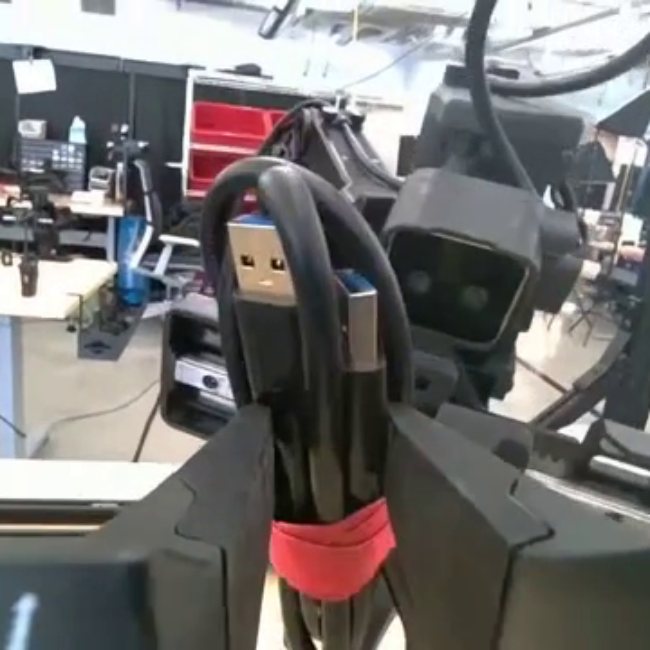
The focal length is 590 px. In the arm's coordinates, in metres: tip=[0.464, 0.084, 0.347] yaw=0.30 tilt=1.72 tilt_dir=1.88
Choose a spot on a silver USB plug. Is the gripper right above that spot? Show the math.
Silver USB plug: pixel (259, 266)
Spot straight below the gripper: (331, 432)
Offset right in the picture ≈ -0.015 m
Offset up in the picture ≈ -0.003 m
Picture right, in the arm's axes = (cos(yaw), sin(yaw)) = (cos(0.30), sin(0.30)) = (0.955, 0.296)
Picture up, in the arm's axes = (-sin(yaw), cos(yaw)) = (-0.296, 0.955)
Move = offset right × picture right + offset up × picture up = -0.015 × (0.955, 0.296) + (-0.003) × (-0.296, 0.955) = (-0.013, -0.007) m
New position = tip + move = (0.464, 0.084) + (-0.013, -0.007) = (0.451, 0.077) m
Length of the move = √((-0.013)² + (-0.007)²) = 0.015 m
Lined up (within 0.02 m)? 0.015 < 0.02, so yes
